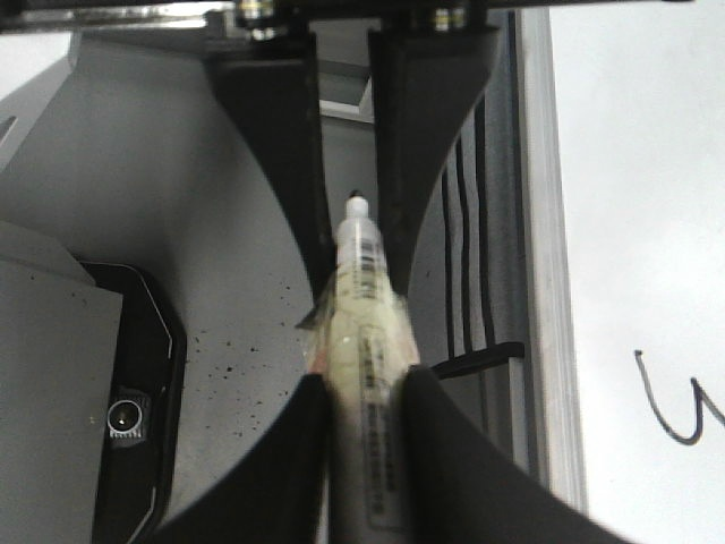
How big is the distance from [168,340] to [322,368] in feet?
2.932

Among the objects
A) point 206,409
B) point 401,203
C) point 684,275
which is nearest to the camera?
point 401,203

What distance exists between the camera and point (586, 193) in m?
0.323

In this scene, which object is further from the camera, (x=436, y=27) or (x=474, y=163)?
(x=474, y=163)

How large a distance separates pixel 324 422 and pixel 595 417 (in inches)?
9.12

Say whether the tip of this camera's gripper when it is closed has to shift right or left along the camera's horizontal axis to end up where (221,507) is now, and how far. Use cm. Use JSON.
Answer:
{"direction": "left", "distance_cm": 1.9}

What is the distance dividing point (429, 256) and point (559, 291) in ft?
0.966

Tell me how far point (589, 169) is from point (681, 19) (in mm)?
93

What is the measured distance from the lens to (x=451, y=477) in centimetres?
8.1

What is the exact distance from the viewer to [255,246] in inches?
44.27

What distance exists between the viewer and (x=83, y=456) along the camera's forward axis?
29.39 inches

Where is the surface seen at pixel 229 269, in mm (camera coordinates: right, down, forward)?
(-273, 18, 1098)

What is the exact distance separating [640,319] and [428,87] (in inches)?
8.73

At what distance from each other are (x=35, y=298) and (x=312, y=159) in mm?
630

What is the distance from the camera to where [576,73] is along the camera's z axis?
0.347 meters

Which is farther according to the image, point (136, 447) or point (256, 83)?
point (136, 447)

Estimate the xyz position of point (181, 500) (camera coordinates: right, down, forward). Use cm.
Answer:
(-2.3, 3.0, 7.0)

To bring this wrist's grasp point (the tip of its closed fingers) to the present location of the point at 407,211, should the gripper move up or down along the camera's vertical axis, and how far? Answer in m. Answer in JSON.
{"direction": "up", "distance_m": 0.044}

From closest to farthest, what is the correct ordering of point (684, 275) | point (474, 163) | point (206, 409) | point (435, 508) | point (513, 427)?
point (435, 508), point (684, 275), point (513, 427), point (474, 163), point (206, 409)

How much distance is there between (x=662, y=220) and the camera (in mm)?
291

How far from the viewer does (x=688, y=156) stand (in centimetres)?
29.0

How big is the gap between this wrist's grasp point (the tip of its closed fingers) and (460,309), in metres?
0.406

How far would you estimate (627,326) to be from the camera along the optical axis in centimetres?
29.0

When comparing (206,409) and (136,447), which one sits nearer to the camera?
(136,447)

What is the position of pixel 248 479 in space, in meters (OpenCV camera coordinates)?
(-0.016, 0.030, 0.076)

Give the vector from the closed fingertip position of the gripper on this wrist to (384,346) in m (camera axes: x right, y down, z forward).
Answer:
(0.003, -0.014, -0.003)

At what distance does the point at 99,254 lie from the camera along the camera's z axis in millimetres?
1048
